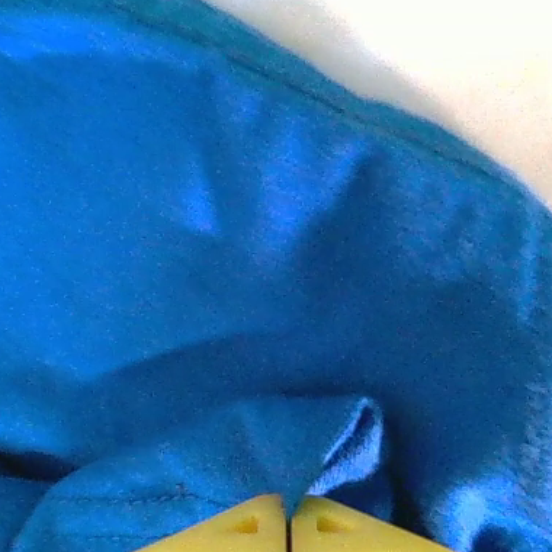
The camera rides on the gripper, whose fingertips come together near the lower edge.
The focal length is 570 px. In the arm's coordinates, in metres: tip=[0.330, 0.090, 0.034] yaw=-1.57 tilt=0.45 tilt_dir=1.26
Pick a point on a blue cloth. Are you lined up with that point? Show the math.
Blue cloth: pixel (179, 218)
Spot straight below the gripper: (322, 468)
Gap right in the picture ≈ -0.028 m
Gap up in the picture ≈ 0.045 m
Picture right, in the arm's axes = (cos(yaw), sin(yaw)) = (cos(-1.57), sin(-1.57)) = (0.001, -1.000)
Picture up, in the arm's axes = (-sin(yaw), cos(yaw)) = (1.000, 0.001)
Move = gap right × picture right + gap up × picture up = -0.028 × (0.001, -1.000) + 0.045 × (1.000, 0.001) = (0.045, 0.028) m
Target = tip + move = (0.330, 0.090) + (0.045, 0.028) = (0.375, 0.118) m
Length of the move = √(0.045² + 0.028²) = 0.053 m
Lined up (within 0.02 m)? 0.053 ≥ 0.02, so no
